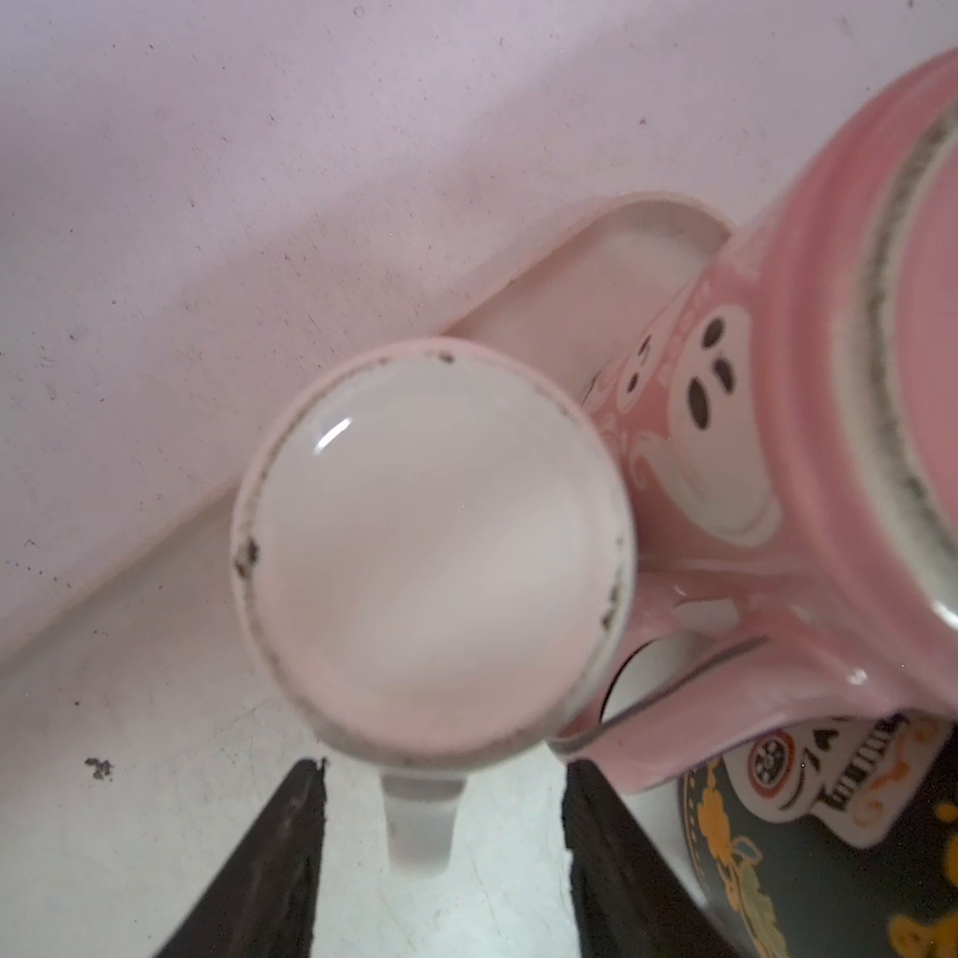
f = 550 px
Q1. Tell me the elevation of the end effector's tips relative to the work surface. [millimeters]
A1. 78

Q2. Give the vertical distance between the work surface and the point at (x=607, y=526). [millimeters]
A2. 103

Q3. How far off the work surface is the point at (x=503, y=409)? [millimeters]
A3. 103

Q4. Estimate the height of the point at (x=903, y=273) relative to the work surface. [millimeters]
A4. 118

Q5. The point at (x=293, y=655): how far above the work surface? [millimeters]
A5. 103

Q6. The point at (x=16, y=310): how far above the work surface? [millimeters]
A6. 0

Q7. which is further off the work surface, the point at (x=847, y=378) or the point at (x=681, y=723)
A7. point at (x=847, y=378)

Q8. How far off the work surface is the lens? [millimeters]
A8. 177

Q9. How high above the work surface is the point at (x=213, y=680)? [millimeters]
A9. 0

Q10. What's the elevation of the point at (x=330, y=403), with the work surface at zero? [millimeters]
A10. 103

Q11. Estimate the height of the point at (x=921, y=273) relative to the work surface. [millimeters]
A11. 117

